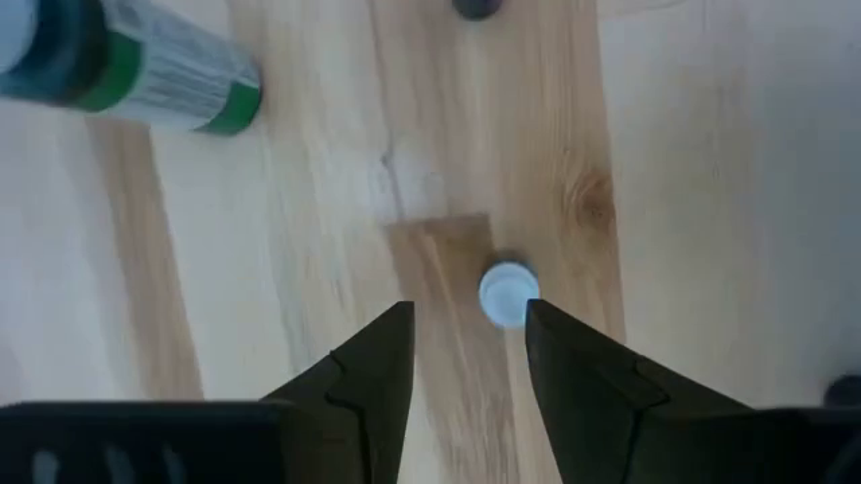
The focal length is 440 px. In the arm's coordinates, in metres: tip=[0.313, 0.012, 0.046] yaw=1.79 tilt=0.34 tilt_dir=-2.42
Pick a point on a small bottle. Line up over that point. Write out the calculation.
Small bottle: pixel (109, 58)
Where the gripper would land: (484, 296)
Gap right in the picture ~ -0.084 m
Gap up in the picture ~ 0.065 m
Picture right, in the arm's axes = (cos(yaw), sin(yaw)) = (cos(1.79), sin(1.79)) = (-0.217, 0.976)
Picture up, in the arm's axes = (-sin(yaw), cos(yaw)) = (-0.976, -0.217)
Move = gap right * picture right + gap up * picture up = -0.084 * (-0.217, 0.976) + 0.065 * (-0.976, -0.217) = (-0.045, -0.096) m
New position = tip + move = (0.313, 0.012) + (-0.045, -0.096) = (0.268, -0.084) m
Distance to move = sqrt((-0.045)**2 + (-0.096)**2) = 0.106 m
Lined up already (within 0.02 m)? 0.106 >= 0.02, so no
